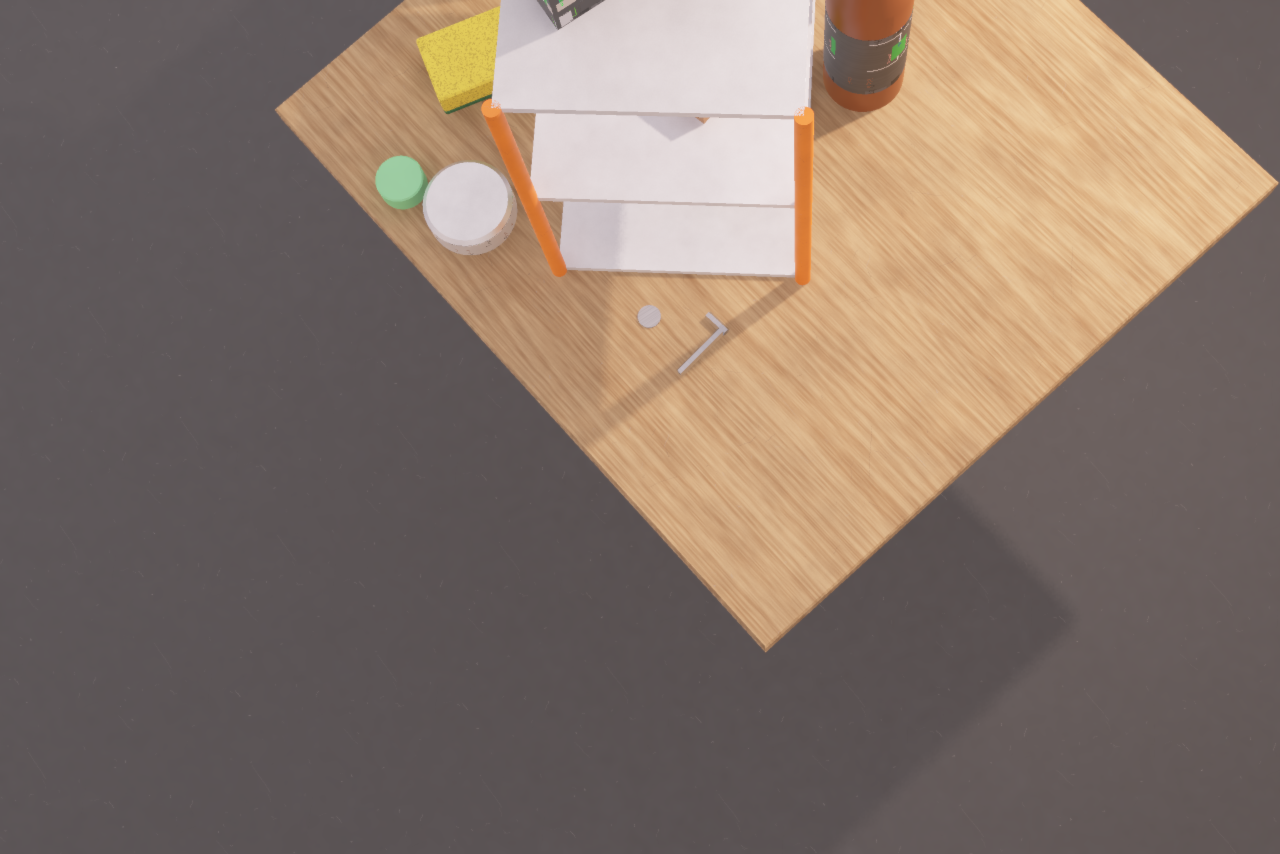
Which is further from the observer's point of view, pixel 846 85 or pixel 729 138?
pixel 846 85

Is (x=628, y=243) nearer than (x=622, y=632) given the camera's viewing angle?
Yes

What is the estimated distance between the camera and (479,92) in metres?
1.635

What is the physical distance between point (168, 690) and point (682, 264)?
3.612 feet

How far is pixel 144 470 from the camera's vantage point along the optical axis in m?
2.378

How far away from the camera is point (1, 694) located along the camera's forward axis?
91.45 inches

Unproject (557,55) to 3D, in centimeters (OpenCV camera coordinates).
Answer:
(-6.0, -27.1, 125.5)

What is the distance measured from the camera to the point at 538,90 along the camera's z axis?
1.250 meters

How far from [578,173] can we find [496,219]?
0.182 meters

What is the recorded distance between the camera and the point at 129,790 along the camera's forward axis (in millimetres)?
2277

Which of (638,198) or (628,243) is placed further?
(628,243)

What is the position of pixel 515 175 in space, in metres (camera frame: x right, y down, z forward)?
(-0.098, -0.199, 1.359)

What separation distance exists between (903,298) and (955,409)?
11.4cm

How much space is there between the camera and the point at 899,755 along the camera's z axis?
219.9cm

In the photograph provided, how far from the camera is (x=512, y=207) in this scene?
1.595 m

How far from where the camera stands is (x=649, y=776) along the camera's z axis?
222.1 cm

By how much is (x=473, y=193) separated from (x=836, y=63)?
353 mm
